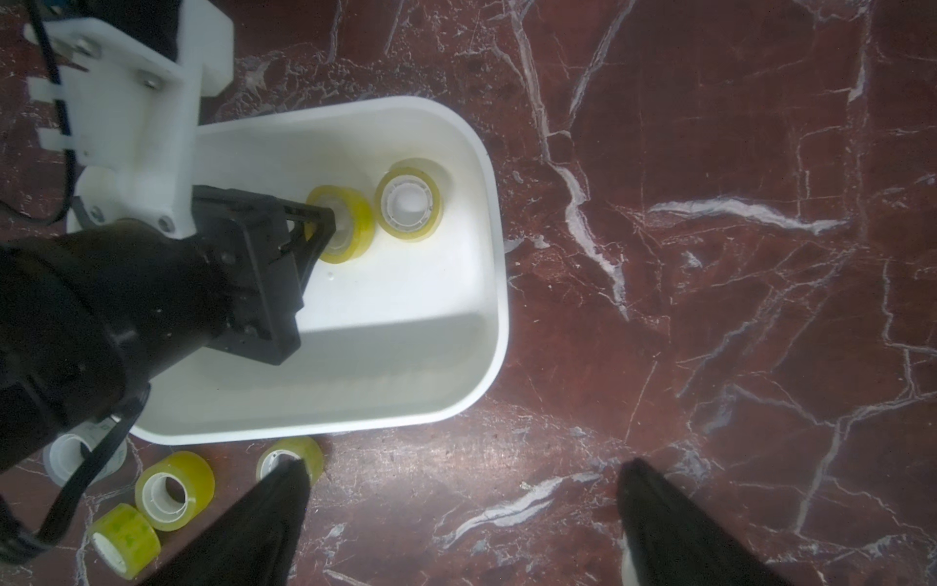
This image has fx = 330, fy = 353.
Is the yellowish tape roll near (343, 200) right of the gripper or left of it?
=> left
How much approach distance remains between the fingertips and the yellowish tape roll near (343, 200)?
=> 16.0 centimeters
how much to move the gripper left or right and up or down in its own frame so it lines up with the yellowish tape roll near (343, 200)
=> 8.1 centimeters to the left, then 3.8 centimeters up
